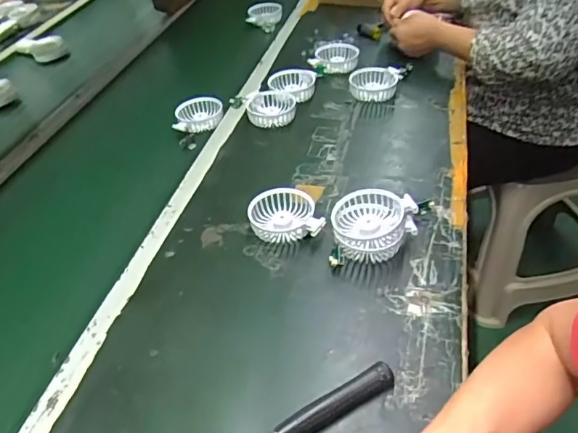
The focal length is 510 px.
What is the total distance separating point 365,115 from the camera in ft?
2.995

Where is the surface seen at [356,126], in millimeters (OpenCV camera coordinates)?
(119, -158, 897)

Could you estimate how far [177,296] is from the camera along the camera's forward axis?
0.629 meters

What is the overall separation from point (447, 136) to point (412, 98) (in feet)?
0.378

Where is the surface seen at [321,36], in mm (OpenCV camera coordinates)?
(75, -416, 1187)

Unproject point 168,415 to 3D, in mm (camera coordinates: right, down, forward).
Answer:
(-120, 199, 513)

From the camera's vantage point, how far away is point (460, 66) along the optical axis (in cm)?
102.3

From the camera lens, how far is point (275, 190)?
71.6 centimetres

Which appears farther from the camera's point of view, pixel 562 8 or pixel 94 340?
pixel 562 8

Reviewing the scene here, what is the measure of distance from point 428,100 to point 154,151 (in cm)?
50.2

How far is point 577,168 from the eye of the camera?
1107mm

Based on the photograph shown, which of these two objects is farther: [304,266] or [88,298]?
[88,298]

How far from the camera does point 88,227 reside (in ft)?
3.100

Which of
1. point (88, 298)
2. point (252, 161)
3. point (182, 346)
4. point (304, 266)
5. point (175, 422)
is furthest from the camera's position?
point (88, 298)

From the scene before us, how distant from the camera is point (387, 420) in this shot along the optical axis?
49.5 centimetres

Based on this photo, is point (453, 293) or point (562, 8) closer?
point (453, 293)

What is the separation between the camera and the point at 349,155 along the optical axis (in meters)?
0.821

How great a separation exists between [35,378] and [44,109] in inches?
32.34

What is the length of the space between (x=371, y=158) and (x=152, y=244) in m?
0.368

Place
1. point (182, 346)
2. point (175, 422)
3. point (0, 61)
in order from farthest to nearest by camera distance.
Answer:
point (0, 61) > point (182, 346) > point (175, 422)

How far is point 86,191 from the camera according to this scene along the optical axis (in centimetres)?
92.8

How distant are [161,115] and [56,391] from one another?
1.702ft

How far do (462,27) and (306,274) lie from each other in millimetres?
681
